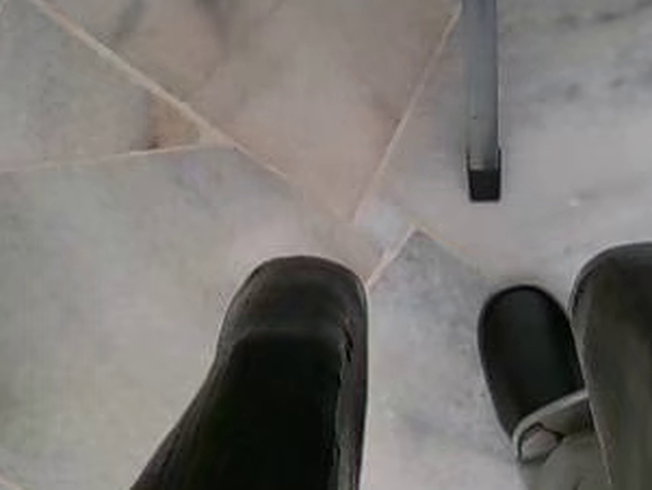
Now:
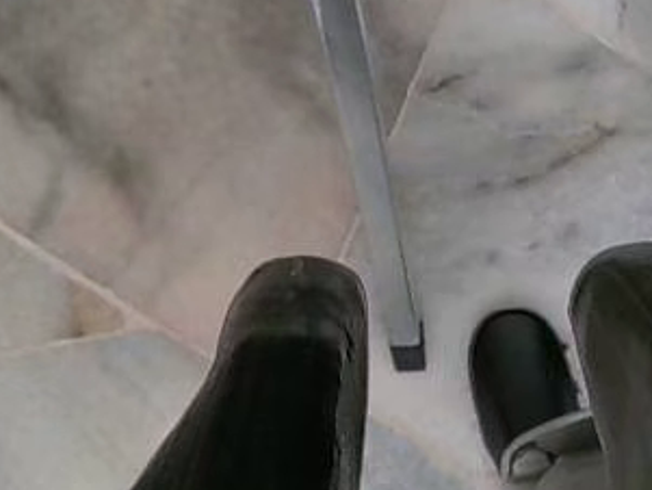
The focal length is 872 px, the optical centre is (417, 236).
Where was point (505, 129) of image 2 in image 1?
out of view
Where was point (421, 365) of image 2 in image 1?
[496, 195]
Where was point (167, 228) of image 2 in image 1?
[248, 45]
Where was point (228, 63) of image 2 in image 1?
out of view
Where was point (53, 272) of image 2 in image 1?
[132, 83]
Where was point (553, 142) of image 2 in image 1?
out of view
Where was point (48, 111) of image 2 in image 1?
out of view
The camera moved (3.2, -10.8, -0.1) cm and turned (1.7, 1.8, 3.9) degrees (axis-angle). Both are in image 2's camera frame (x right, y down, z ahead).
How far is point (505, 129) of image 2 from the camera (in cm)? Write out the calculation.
In image 1: out of view, so can't triangulate
Depth by eye ≈ 63.8 cm
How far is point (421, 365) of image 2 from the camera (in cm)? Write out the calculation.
In image 1: (496, 195)
Lens distortion: small
Without the rotation = (496, 195) rotated by (-1.7, -1.8, -3.9) degrees = (466, 217)
Disparity in y = 217 - 365 = -148 px
Pixels from centre = 217 - 236 = -19 px
Depth = (focal length × move down - pixels from centre × move ahead) / disparity = (872 × (-10.8) - (-19) × (-0.1)) / (-148) = (-9417.6 - 1.9) / (-148) = -9419.5 / (-148) = 63.6 cm
